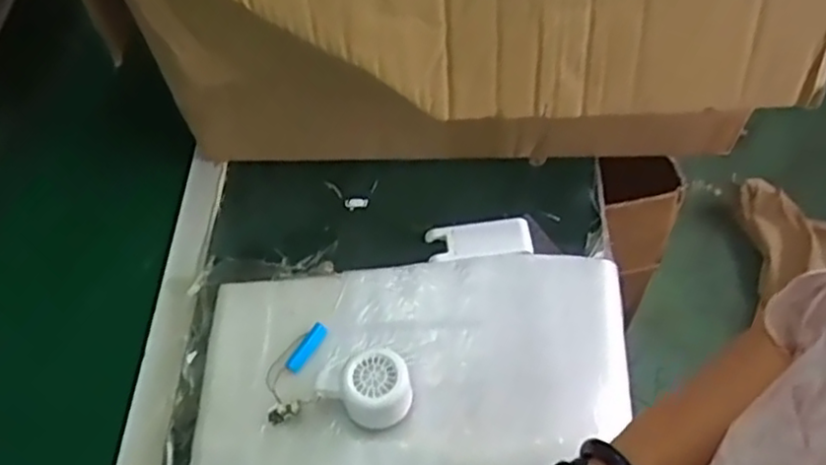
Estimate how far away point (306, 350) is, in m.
0.649
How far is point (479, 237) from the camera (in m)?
0.702
